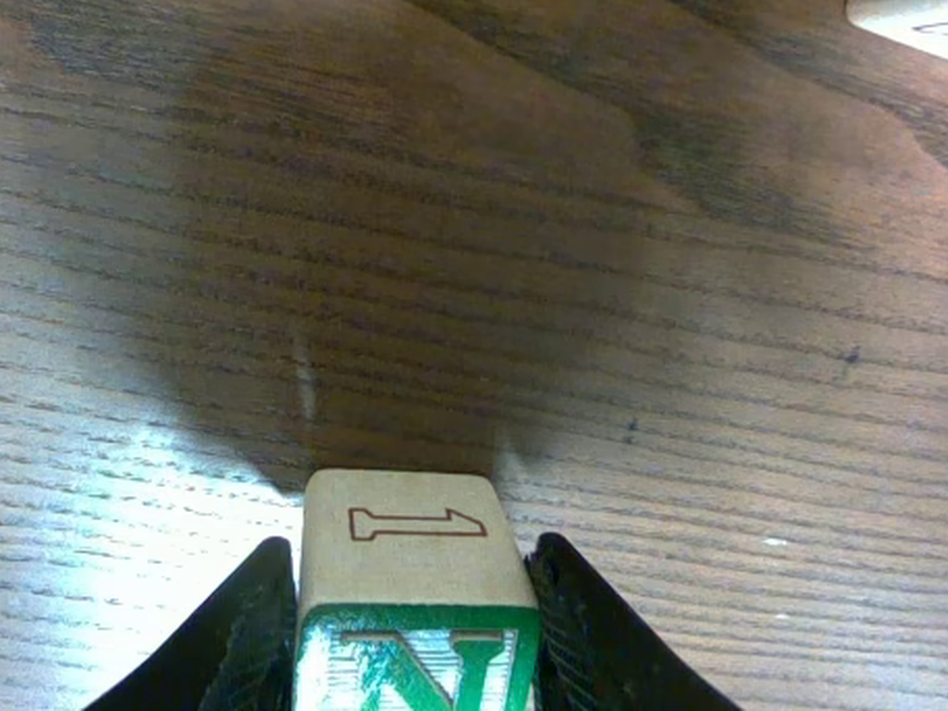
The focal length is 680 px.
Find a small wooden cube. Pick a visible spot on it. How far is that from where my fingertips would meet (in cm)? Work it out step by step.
Where the fingertips would meet: at (395, 576), depth ≈ 9.5 cm
Small wooden cube: at (418, 641), depth ≈ 7.6 cm
Forward = object depth − fingertip depth = 7.6 − 9.5 = -1.9 cm
Right of the fingertips ≈ 0.3 cm
Down from the fingertips ≈ 0.1 cm
Distance = √(forward² + right² + down²) = √((-1.9)² + 0.3² + 0.1²) = 1.9 cm
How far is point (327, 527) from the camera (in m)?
0.089
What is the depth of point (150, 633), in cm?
11.2
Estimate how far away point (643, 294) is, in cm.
10.2
